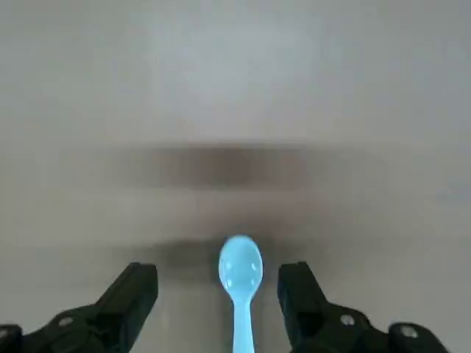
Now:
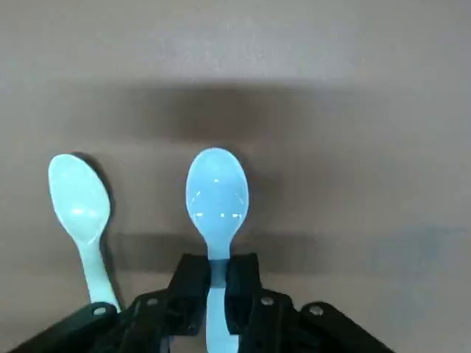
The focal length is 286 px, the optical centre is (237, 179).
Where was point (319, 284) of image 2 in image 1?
out of view
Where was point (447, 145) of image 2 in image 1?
out of view
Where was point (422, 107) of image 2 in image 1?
out of view
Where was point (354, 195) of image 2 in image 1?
out of view
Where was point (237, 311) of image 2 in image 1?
on the gripper
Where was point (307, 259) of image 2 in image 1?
out of view
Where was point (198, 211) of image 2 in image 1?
moved
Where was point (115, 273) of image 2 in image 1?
out of view
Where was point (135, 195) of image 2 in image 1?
out of view
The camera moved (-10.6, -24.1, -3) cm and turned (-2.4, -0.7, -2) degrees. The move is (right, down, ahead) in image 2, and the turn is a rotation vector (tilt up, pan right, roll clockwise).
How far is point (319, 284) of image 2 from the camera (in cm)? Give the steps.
In image 1: out of view, so can't triangulate
Estimated depth ≈ 18.6 cm
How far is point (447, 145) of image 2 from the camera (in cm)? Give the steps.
In image 1: out of view, so can't triangulate
Estimated depth ≈ 15.9 cm
